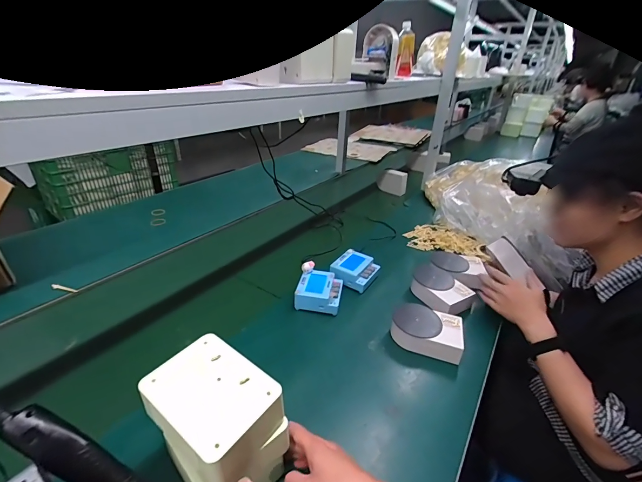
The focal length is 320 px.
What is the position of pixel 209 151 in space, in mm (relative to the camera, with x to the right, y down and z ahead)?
(-862, -695, 2477)

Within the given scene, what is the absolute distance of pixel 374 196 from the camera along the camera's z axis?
142.2cm

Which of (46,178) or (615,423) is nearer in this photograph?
(615,423)

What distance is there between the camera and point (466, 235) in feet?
3.433

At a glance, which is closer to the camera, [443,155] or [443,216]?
[443,216]

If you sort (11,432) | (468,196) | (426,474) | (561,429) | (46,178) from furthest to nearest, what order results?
(46,178)
(468,196)
(561,429)
(426,474)
(11,432)

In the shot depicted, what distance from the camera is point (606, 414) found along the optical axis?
49.0 centimetres

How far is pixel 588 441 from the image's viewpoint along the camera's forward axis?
511mm

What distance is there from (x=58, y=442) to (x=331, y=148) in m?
1.854

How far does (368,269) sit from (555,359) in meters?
0.405

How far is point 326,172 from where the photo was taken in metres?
1.606

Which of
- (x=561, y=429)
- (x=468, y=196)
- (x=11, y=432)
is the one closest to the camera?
(x=11, y=432)

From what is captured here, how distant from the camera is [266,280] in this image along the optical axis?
32.54 inches

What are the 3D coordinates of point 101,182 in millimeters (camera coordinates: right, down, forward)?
(-1179, -312, 1725)

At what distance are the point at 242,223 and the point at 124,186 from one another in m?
1.124

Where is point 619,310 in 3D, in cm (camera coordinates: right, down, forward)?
(56.0, 13.0, 60.2)

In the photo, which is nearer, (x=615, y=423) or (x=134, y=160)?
(x=615, y=423)

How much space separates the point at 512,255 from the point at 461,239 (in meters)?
0.328

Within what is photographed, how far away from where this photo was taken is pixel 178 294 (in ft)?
2.490

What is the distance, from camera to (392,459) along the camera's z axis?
0.478 meters

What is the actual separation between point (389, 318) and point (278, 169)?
1.122m

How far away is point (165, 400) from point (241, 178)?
3.087 feet

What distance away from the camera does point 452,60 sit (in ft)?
4.005
